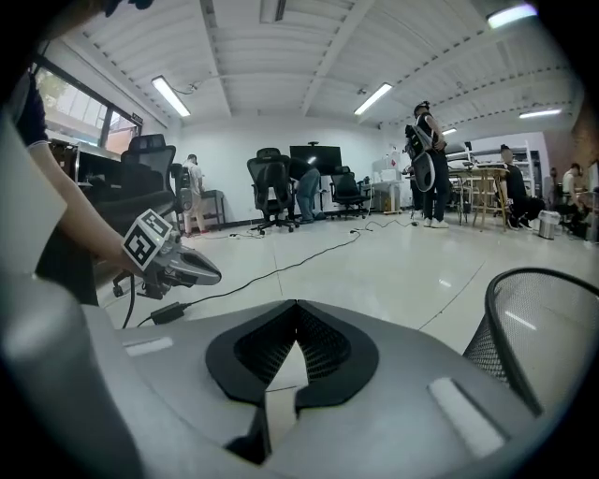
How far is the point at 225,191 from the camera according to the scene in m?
3.038

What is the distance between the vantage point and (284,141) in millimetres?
3122

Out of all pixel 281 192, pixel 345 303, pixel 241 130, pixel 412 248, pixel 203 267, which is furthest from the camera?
pixel 241 130

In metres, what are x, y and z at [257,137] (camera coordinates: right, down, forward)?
(-0.996, -2.370, 2.969)

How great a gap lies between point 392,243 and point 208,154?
154.72 inches

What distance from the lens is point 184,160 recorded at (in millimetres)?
2625

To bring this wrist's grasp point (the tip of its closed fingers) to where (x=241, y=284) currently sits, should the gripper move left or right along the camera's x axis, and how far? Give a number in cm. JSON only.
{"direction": "left", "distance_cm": 26.7}

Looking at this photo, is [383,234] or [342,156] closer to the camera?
[383,234]

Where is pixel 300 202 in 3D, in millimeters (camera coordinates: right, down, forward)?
(36, -596, 2517)

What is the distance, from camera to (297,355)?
0.290m

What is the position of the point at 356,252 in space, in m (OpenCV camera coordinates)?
(0.390, 0.114, 0.920)

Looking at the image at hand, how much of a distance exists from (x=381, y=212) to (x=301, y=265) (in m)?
3.563

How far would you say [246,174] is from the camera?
3.083m

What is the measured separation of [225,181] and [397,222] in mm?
3577

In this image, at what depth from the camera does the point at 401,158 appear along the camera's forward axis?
364.5cm

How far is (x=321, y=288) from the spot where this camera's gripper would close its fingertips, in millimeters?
494

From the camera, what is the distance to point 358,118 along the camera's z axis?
3.260 metres

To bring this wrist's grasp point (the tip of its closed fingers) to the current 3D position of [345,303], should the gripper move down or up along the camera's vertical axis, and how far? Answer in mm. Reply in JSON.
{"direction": "down", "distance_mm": 185}

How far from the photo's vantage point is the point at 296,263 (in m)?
0.844

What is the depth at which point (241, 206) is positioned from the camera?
3215 millimetres

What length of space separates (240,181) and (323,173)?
195.1 centimetres

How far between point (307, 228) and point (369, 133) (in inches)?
154.54

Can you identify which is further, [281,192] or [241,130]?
[241,130]

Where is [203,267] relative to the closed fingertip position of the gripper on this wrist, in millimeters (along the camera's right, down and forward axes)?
(-195, 15, 157)

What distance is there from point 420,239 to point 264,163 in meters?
1.851

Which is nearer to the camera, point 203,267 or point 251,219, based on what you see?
point 203,267

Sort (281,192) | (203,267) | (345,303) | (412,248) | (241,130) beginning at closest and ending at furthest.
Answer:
(203,267)
(345,303)
(412,248)
(281,192)
(241,130)
